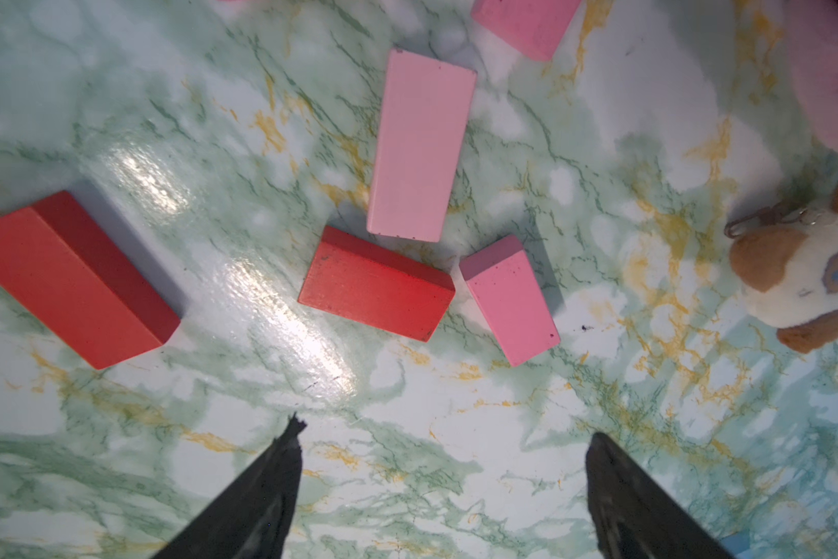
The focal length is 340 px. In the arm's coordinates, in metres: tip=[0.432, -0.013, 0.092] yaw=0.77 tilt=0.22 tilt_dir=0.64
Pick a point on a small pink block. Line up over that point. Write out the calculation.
Small pink block: pixel (498, 275)
Spot straight below the gripper: (405, 308)
Error right in the image ≈ 0.041 m
Error up in the image ≈ 0.012 m
Image right, in the arm's axes = (cos(yaw), sin(yaw)) = (cos(0.77), sin(0.77)) = (0.718, 0.696)
Image up, in the arm's axes = (-sin(yaw), cos(yaw)) = (-0.696, 0.718)
Move = error right × image right + error up × image up = 0.041 × (0.718, 0.696) + 0.012 × (-0.696, 0.718) = (0.021, 0.037) m
New position = tip + move = (0.432, -0.013) + (0.021, 0.037) = (0.453, 0.024) m
Length of the move = √(0.021² + 0.037²) = 0.043 m
Already lined up (within 0.02 m)? 0.043 ≥ 0.02, so no
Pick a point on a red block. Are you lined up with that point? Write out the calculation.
Red block: pixel (365, 283)
Spot straight below the gripper: (405, 308)
Error right in the image ≈ -0.016 m
Error up in the image ≈ 0.014 m
Image right, in the arm's axes = (cos(yaw), sin(yaw)) = (cos(0.77), sin(0.77)) = (0.718, 0.696)
Image up, in the arm's axes = (-sin(yaw), cos(yaw)) = (-0.696, 0.718)
Move = error right × image right + error up × image up = -0.016 × (0.718, 0.696) + 0.014 × (-0.696, 0.718) = (-0.021, -0.001) m
New position = tip + move = (0.432, -0.013) + (-0.021, -0.001) = (0.411, -0.014) m
Length of the move = √((-0.021)² + (-0.001)²) = 0.021 m
Lined up (within 0.02 m)? 0.021 ≥ 0.02, so no
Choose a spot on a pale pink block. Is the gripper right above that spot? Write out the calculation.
Pale pink block: pixel (430, 87)
Spot straight below the gripper: (405, 308)
Error right in the image ≈ 0.012 m
Error up in the image ≈ 0.082 m
Image right, in the arm's axes = (cos(yaw), sin(yaw)) = (cos(0.77), sin(0.77)) = (0.718, 0.696)
Image up, in the arm's axes = (-sin(yaw), cos(yaw)) = (-0.696, 0.718)
Move = error right × image right + error up × image up = 0.012 × (0.718, 0.696) + 0.082 × (-0.696, 0.718) = (-0.048, 0.067) m
New position = tip + move = (0.432, -0.013) + (-0.048, 0.067) = (0.384, 0.054) m
Length of the move = √((-0.048)² + 0.067²) = 0.082 m
Lined up (within 0.02 m)? 0.082 ≥ 0.02, so no
